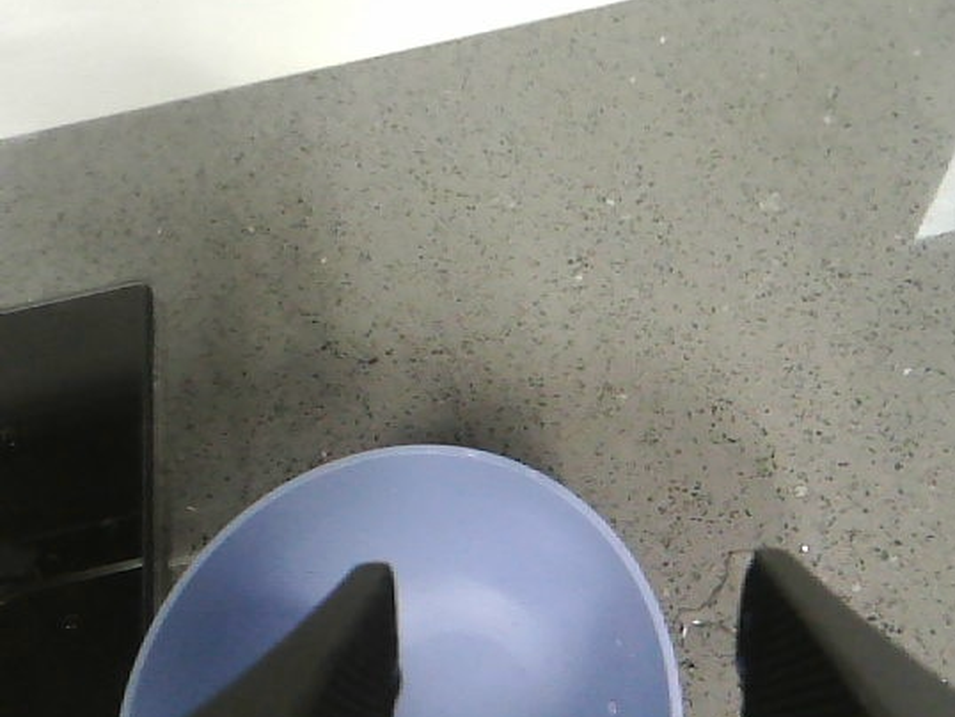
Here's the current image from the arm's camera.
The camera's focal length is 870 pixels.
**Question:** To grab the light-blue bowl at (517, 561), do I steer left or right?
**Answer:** left

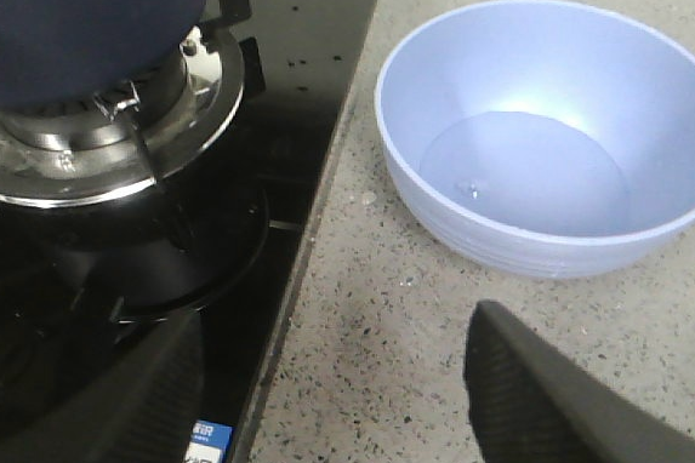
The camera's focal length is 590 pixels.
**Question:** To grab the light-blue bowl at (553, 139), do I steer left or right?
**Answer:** right

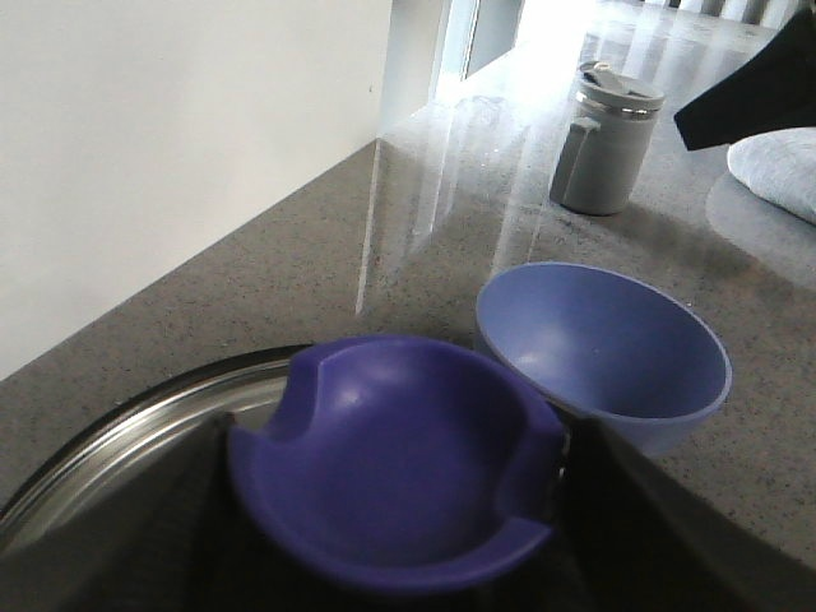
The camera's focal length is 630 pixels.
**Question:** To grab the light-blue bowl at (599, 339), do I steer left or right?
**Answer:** right

